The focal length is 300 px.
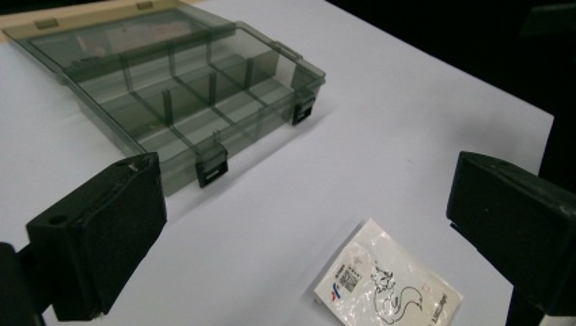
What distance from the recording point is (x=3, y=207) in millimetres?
190

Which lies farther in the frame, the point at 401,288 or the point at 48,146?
the point at 48,146

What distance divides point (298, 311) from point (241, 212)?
8.0 cm

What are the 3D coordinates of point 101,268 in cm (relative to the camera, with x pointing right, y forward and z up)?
(-3.8, 5.9, -2.1)

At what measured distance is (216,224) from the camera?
0.214m

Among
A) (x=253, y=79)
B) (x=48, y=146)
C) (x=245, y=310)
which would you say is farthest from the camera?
(x=253, y=79)

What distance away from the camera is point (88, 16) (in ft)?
1.130

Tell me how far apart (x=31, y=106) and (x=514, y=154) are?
1.666ft

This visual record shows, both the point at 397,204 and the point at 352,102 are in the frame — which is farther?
the point at 352,102

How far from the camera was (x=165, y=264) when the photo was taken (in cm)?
18.8

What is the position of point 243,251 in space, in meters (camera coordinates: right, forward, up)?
(-0.031, 0.205, -0.062)

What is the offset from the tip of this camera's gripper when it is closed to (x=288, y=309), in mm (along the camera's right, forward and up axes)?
(-9, 75, -90)

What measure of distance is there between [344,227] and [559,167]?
0.339 meters

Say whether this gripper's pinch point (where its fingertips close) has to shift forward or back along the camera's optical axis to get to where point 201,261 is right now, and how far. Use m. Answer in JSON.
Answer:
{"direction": "forward", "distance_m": 0.082}

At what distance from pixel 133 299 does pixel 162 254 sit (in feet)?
0.098

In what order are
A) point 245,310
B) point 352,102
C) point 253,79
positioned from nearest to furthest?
point 245,310, point 253,79, point 352,102

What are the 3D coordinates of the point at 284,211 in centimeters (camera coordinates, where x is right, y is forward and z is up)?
(-0.3, 23.4, -3.8)

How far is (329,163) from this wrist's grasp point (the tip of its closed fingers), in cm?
17.0

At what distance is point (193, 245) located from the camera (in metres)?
0.200

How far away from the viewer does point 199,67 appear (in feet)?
1.091

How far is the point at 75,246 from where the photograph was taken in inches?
2.11

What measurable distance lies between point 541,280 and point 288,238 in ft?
0.552

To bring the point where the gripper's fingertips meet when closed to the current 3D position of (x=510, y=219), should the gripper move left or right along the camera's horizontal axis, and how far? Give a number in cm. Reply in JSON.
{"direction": "right", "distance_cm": 4.4}

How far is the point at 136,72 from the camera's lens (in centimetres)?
28.1

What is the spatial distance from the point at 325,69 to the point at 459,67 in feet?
1.053

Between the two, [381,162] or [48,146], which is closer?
[48,146]

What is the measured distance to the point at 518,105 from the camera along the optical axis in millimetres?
449
